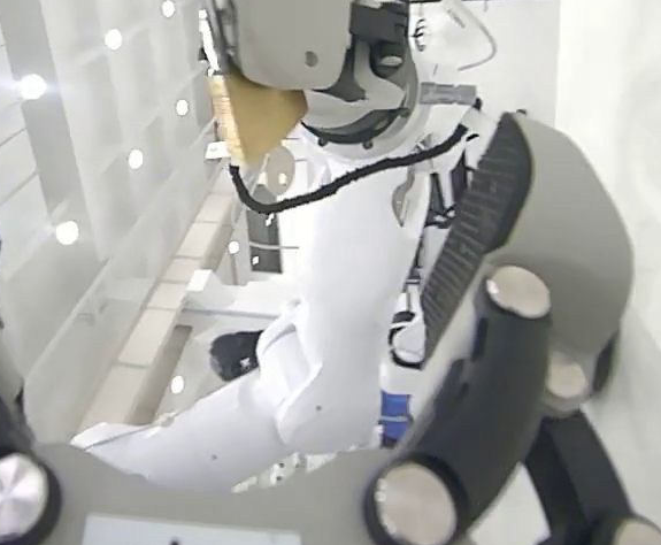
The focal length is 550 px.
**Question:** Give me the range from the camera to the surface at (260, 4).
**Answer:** 179 millimetres.

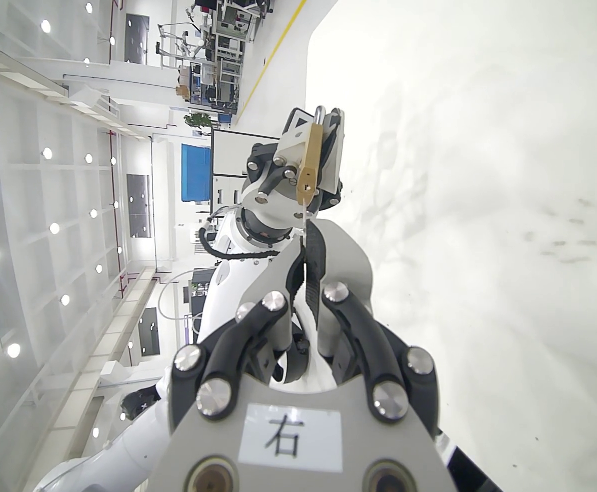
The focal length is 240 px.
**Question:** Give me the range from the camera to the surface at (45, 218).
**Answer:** 3330 millimetres.

